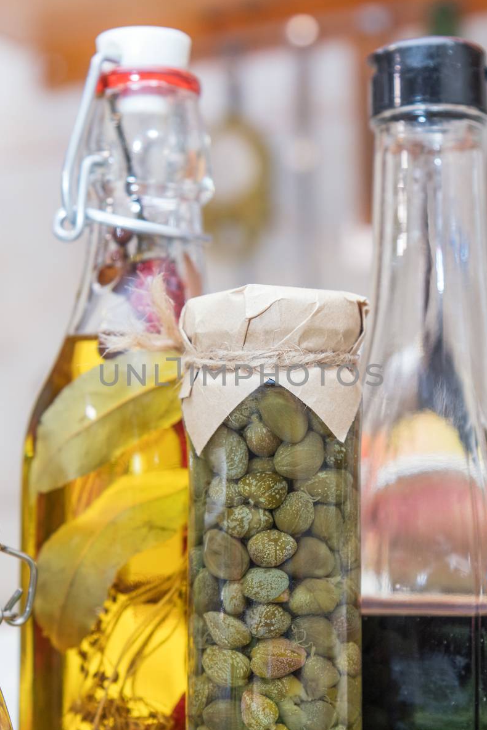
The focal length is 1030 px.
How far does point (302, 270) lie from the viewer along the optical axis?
1132 mm

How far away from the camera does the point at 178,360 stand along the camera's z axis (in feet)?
1.22

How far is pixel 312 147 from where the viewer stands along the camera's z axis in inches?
44.9

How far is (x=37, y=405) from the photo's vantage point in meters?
0.40

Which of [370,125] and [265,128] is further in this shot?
[265,128]

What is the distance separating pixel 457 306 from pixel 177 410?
0.11m

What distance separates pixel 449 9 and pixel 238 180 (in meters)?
0.28

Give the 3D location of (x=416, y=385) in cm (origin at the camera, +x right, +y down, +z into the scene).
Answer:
(6, 1, 36)

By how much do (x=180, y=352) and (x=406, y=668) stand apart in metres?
0.13

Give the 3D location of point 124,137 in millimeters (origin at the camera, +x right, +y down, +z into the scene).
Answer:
(-47, -90, 408)

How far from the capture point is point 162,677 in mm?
366

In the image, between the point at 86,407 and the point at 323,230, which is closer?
the point at 86,407

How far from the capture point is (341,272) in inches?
43.9

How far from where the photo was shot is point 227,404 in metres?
0.30

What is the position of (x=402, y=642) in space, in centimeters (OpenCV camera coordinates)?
(5, 9, 34)

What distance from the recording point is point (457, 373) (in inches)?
14.2

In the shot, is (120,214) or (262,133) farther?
(262,133)

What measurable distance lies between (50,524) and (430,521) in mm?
137

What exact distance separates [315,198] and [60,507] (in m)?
0.81

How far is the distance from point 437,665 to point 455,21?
0.87 m

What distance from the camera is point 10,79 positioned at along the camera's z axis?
53.1 inches
